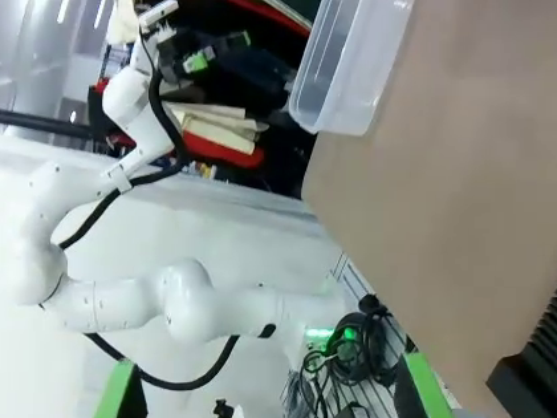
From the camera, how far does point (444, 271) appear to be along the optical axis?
55.7 centimetres

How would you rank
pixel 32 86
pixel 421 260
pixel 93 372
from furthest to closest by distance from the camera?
pixel 32 86 > pixel 93 372 > pixel 421 260

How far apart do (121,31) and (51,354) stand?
1537 millimetres

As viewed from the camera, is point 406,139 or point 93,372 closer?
point 406,139

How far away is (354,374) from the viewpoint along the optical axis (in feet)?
2.902

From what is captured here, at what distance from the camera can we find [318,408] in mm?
985

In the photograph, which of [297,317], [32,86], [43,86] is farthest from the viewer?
[43,86]

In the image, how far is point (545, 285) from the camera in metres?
0.401

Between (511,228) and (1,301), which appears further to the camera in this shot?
(1,301)

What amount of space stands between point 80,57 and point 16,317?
500.3 cm

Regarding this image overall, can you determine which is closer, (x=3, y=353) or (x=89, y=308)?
(x=89, y=308)

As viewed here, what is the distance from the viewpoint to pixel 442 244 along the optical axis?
576 millimetres

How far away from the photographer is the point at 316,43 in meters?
0.912

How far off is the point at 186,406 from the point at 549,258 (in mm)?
2155

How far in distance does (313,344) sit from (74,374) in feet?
5.428

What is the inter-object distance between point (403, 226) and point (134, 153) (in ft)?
1.774

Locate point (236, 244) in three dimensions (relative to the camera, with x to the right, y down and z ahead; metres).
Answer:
(-0.184, 0.158, 2.104)

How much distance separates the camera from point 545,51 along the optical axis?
45.4 centimetres

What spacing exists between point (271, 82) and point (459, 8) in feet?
4.590

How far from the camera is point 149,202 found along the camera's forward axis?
77.26 inches

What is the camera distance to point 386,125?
2.550 feet

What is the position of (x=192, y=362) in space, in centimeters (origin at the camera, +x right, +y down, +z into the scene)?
(-39.1, 70.4, 209.1)

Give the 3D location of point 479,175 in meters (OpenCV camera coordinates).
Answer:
(0.238, -0.041, 0.534)
